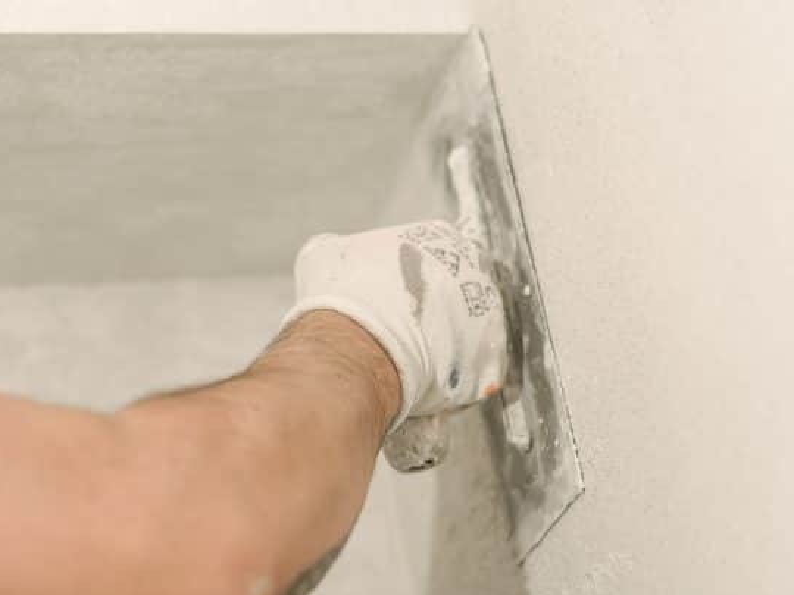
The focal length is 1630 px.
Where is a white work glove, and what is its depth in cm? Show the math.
Pixel: (413, 309)
Edge pixels: (322, 234), (502, 381)
Span in the image = √((502 − 322)² + (381 − 234)²) = 232 px
Actual span ≈ 11.5 cm
Distance = focal length × actual span ÷ span in the image = 1630 × 11.5 ÷ 232 = 80.8 cm
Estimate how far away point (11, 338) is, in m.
1.052
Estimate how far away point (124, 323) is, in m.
1.073
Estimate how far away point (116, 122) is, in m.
0.915
